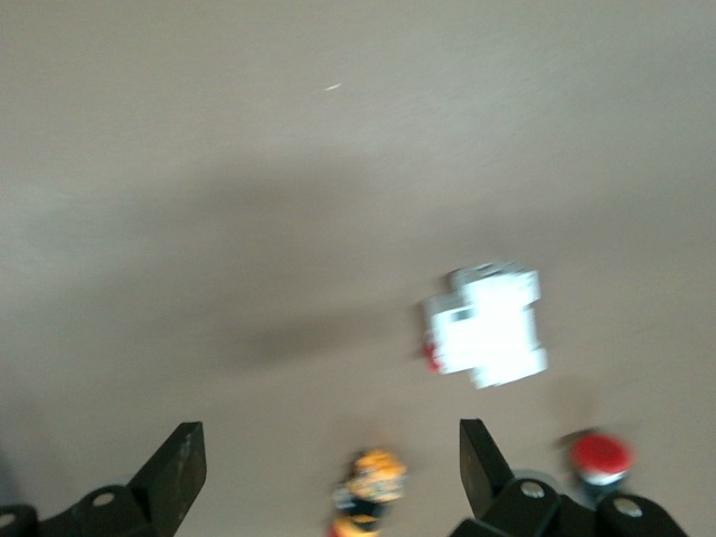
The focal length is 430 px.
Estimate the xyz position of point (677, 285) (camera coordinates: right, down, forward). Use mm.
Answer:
(239, 12, 323)

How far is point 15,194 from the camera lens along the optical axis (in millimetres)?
285

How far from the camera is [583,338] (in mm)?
330

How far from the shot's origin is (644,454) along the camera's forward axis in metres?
0.36

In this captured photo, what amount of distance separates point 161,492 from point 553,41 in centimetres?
31.9

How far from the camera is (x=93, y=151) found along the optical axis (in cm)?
28.1

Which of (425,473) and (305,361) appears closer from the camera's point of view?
(305,361)

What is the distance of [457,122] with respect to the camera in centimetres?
28.8

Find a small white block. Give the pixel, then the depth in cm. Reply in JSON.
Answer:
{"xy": [487, 324], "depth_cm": 28.6}

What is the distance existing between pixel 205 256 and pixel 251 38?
0.14m

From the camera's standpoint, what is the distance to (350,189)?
29.5 cm

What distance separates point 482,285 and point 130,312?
0.25 metres

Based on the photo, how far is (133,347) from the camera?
0.32 m

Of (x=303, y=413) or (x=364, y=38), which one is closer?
(x=364, y=38)

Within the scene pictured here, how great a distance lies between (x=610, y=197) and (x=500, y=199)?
3.13 inches

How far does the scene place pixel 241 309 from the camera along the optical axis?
311mm

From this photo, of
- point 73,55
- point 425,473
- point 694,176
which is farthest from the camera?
point 425,473

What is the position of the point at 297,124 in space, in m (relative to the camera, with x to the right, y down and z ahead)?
(-0.042, -0.095, 0.283)
